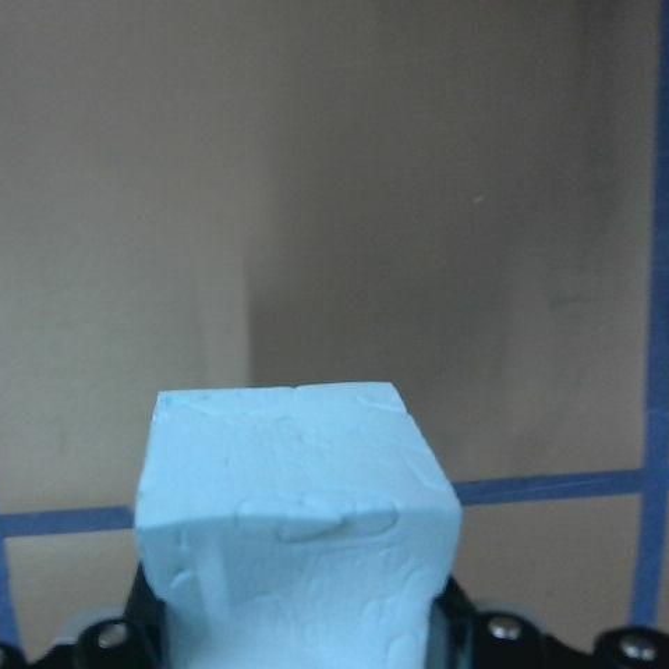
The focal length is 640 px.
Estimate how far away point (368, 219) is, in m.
0.206
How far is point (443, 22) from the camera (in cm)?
19.1
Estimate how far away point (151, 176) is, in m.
0.204
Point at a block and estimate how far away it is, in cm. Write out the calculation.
Location: (297, 509)
Endpoints: (135, 526), (459, 526)
Size in pixels = 459 − 135 = 324 px
Physical size ≈ 5.7 cm
Depth = focal length × physical size ÷ size in pixels = 640 × 5.7 ÷ 324 = 11.3 cm
